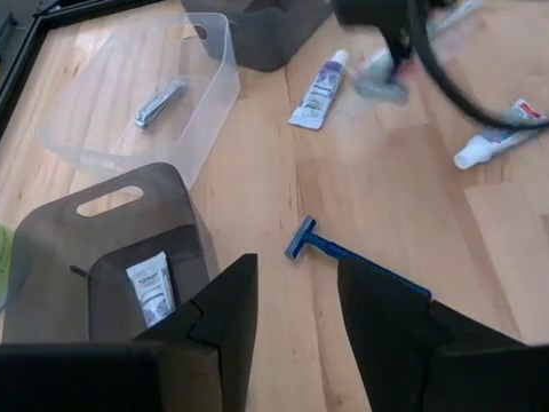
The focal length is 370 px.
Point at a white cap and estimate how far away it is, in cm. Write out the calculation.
Position in the image: (475, 153)
Opposite edges: (460, 169), (488, 141)
Size in pixels = sqrt((488 - 460)**2 + (169 - 141)**2) = 40 px
Real size ~ 3.2 cm
Distance = focal length * real size / size in pixels = 370 * 3.2 / 40 = 29.6 cm
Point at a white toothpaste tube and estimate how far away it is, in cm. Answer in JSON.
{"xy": [310, 113], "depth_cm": 38.7}
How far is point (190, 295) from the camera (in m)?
0.31
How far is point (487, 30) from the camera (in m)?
0.41
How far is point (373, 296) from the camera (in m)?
0.08
